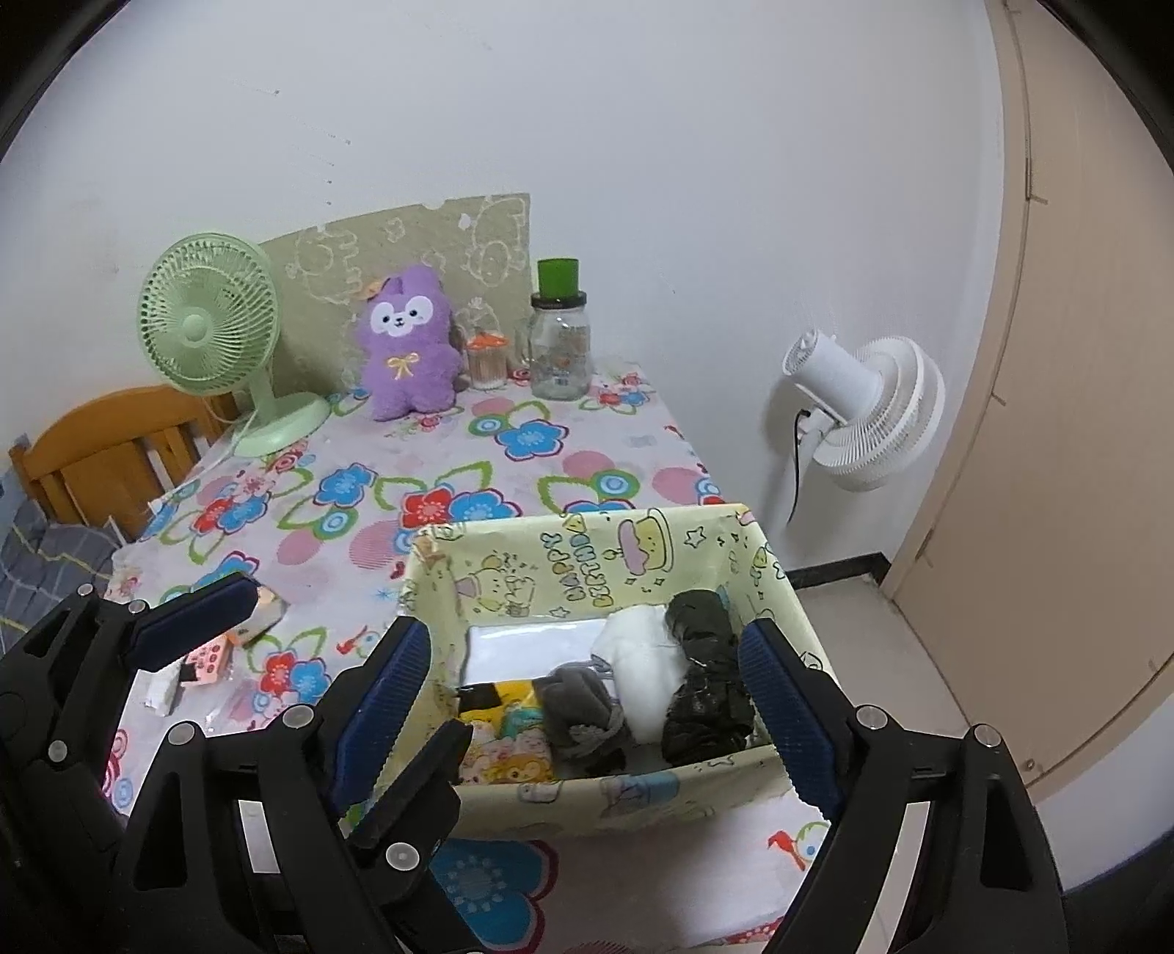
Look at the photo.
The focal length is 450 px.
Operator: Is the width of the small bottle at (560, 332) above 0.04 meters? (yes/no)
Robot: Yes
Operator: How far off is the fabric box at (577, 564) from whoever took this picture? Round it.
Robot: Approx. 0.27 meters
